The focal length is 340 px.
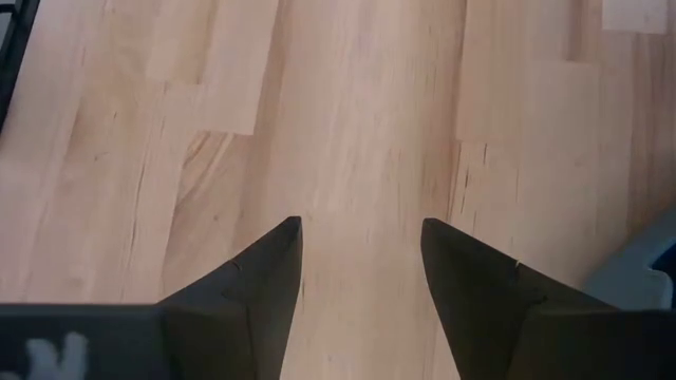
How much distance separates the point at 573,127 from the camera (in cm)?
22.6

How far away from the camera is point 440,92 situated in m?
0.24

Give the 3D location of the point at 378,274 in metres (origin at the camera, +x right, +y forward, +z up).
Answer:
(0.028, 0.221, -0.053)

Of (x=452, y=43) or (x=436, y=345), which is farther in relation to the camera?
(x=452, y=43)

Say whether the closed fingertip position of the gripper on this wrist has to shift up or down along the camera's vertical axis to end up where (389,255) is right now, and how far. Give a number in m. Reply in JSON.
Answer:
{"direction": "down", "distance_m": 0.023}

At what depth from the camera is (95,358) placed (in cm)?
3.7

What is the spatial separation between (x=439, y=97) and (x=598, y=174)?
0.373 feet

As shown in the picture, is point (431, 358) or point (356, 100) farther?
point (356, 100)

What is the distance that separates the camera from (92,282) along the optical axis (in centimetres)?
23.4

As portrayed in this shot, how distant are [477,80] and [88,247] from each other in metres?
0.30

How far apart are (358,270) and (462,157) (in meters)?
0.10

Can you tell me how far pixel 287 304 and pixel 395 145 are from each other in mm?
168

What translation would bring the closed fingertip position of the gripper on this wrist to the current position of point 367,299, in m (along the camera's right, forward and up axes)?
(0.010, 0.110, -0.050)

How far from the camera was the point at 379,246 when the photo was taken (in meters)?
0.22

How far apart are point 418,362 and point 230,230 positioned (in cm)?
14.7

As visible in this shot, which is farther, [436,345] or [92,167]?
[92,167]

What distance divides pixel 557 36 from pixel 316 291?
24.2 centimetres

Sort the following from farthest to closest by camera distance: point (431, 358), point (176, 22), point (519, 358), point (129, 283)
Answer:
point (176, 22), point (129, 283), point (431, 358), point (519, 358)

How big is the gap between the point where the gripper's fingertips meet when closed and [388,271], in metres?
0.12

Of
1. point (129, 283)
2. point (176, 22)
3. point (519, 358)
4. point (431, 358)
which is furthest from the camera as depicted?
point (176, 22)

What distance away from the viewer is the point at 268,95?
0.25 metres

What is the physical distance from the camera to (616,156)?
22.1 cm

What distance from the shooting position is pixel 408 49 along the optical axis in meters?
0.24

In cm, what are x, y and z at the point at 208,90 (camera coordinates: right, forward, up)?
(-9.3, 25.1, 7.5)

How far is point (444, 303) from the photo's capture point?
90 millimetres

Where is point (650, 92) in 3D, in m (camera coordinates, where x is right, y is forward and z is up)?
(0.210, 0.226, 0.066)

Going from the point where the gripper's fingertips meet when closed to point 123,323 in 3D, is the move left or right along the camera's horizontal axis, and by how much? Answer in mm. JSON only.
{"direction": "left", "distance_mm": 32}
